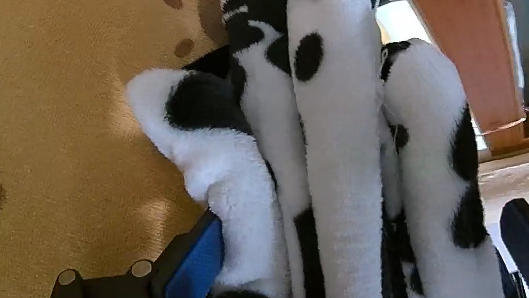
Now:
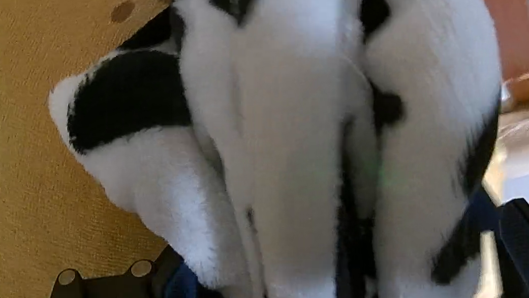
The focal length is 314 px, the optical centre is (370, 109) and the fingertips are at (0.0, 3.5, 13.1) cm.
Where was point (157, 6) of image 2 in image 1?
[213, 47]
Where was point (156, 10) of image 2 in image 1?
[212, 50]
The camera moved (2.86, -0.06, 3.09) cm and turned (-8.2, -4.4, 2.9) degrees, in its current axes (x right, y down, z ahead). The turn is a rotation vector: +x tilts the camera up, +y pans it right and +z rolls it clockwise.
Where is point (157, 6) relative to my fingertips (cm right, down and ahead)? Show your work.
Match in image 1: (213, 47)
Lens distortion: too large to triangulate
Depth by eye ≈ 12.0 cm
Right of the camera ≈ -10.3 cm
Down from the camera ≈ -5.0 cm
From the fingertips = (right, down, depth) - fingertips = (-10.3, -5.0, 12.0) - (0.0, 3.5, 13.1) = (-10.3, -8.5, -1.1) cm
Between the fingers? no
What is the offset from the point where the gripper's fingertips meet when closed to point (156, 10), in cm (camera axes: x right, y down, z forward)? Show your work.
Match in image 1: (212, 50)
Lens distortion: too large to triangulate
Depth by eye ≈ 12.0 cm
Right of the camera ≈ -10.3 cm
Down from the camera ≈ -4.7 cm
From the fingertips = (right, down, depth) - fingertips = (-10.3, -4.7, 12.0) - (0.0, 3.5, 13.1) = (-10.3, -8.2, -1.1) cm
Between the fingers? no
